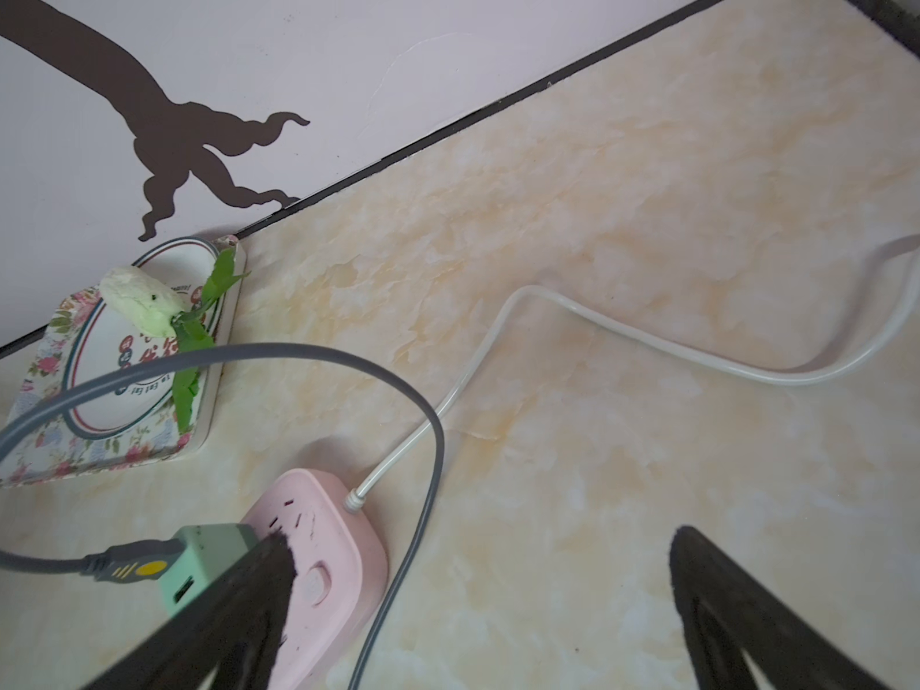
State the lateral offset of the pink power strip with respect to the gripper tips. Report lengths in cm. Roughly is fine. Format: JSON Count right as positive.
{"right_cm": -8}
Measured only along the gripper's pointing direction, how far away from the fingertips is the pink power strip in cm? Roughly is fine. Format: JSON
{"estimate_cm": 7}
